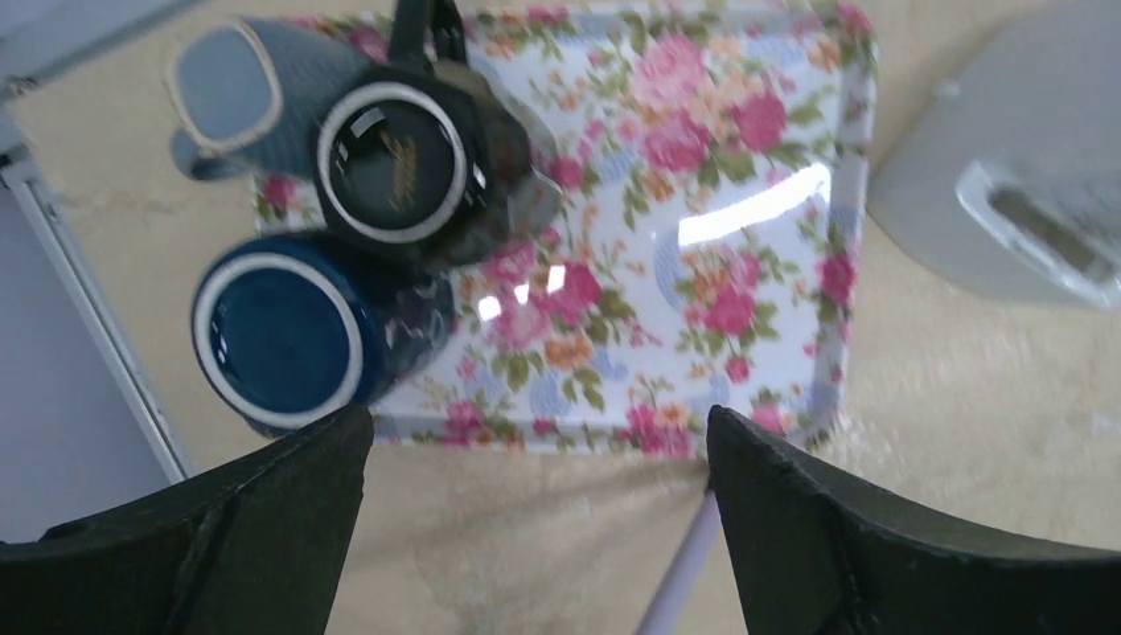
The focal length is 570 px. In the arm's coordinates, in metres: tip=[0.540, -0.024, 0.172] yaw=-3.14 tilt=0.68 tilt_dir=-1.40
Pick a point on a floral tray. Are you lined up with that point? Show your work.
Floral tray: at (666, 307)
Spot straight below the gripper: (588, 319)
Gap right in the picture ≈ 0.040 m
Gap up in the picture ≈ 0.007 m
Picture right, in the arm's axes = (cos(yaw), sin(yaw)) = (cos(-3.14), sin(-3.14)) = (-1.000, -0.002)
Picture up, in the arm's axes = (-sin(yaw), cos(yaw)) = (0.002, -1.000)
Move = gap right * picture right + gap up * picture up = 0.040 * (-1.000, -0.002) + 0.007 * (0.002, -1.000) = (-0.040, -0.007) m
Goal = tip + move = (0.540, -0.024) + (-0.040, -0.007) = (0.500, -0.031) m
Length of the move = sqrt((-0.040)^2 + (-0.007)^2) = 0.041 m
Lined up (within 0.02 m)? 0.041 >= 0.02, so no
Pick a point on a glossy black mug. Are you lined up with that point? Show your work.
Glossy black mug: at (422, 142)
Spot straight below the gripper: (588, 319)
Gap right in the picture ≈ -0.042 m
Gap up in the picture ≈ 0.073 m
Picture right, in the arm's axes = (cos(yaw), sin(yaw)) = (cos(-3.14), sin(-3.14)) = (-1.000, -0.002)
Picture up, in the arm's axes = (-sin(yaw), cos(yaw)) = (0.002, -1.000)
Move = gap right * picture right + gap up * picture up = -0.042 * (-1.000, -0.002) + 0.073 * (0.002, -1.000) = (0.042, -0.073) m
Goal = tip + move = (0.540, -0.024) + (0.042, -0.073) = (0.582, -0.097) m
Length of the move = sqrt(0.042^2 + (-0.073)^2) = 0.084 m
Lined up (within 0.02 m)? 0.084 >= 0.02, so no
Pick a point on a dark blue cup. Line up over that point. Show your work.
Dark blue cup: at (316, 323)
Spot straight below the gripper: (588, 319)
Gap right in the picture ≈ -0.098 m
Gap up in the picture ≈ 0.010 m
Picture right, in the arm's axes = (cos(yaw), sin(yaw)) = (cos(-3.14), sin(-3.14)) = (-1.000, -0.002)
Picture up, in the arm's axes = (-sin(yaw), cos(yaw)) = (0.002, -1.000)
Move = gap right * picture right + gap up * picture up = -0.098 * (-1.000, -0.002) + 0.010 * (0.002, -1.000) = (0.098, -0.010) m
Goal = tip + move = (0.540, -0.024) + (0.098, -0.010) = (0.638, -0.034) m
Length of the move = sqrt(0.098^2 + (-0.010)^2) = 0.099 m
Lined up before moving (within 0.02 m)? 0.099 >= 0.02, so no
